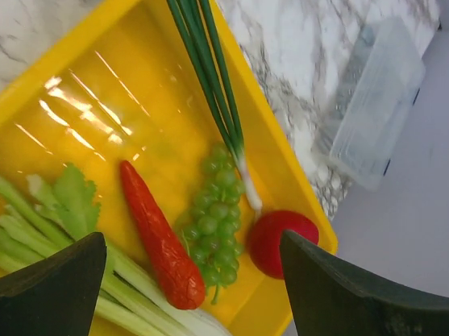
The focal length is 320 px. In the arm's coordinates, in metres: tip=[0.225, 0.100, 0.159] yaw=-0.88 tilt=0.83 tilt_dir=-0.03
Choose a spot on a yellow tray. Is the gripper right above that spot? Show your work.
Yellow tray: at (114, 94)
Spot straight below the gripper: (94, 181)
Error right in the picture ≈ 0.022 m
Error up in the picture ≈ 0.069 m
Picture right, in the arm's axes = (cos(yaw), sin(yaw)) = (cos(-0.88), sin(-0.88)) = (0.637, -0.771)
Picture up, in the arm's axes = (-sin(yaw), cos(yaw)) = (0.771, 0.637)
Move = error right × picture right + error up × picture up = 0.022 × (0.637, -0.771) + 0.069 × (0.771, 0.637) = (0.067, 0.027) m
New position = tip + move = (0.225, 0.100) + (0.067, 0.027) = (0.292, 0.127) m
Length of the move = √(0.067² + 0.027²) = 0.072 m
Lined up (within 0.02 m)? 0.072 ≥ 0.02, so no
